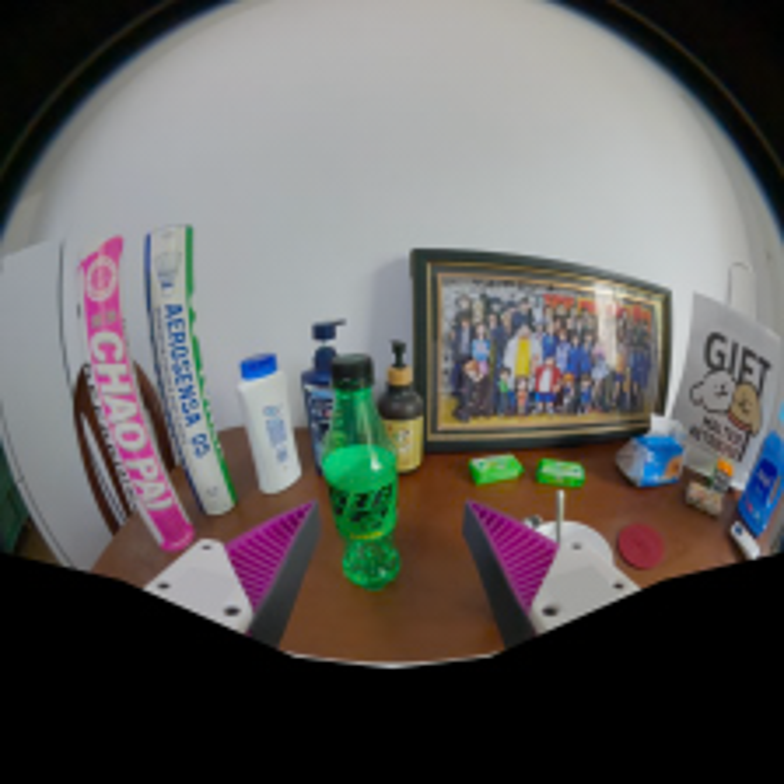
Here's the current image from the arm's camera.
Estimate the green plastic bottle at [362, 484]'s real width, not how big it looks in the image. Width-wise, the green plastic bottle at [362, 484] comes in at 5.8 cm.
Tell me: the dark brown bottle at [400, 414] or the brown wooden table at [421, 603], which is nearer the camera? Weighing the dark brown bottle at [400, 414] against the brown wooden table for camera distance, the nearer is the brown wooden table.
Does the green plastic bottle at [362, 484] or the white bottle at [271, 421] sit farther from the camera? Checking the green plastic bottle at [362, 484] against the white bottle at [271, 421], the farther from the camera turns out to be the white bottle.
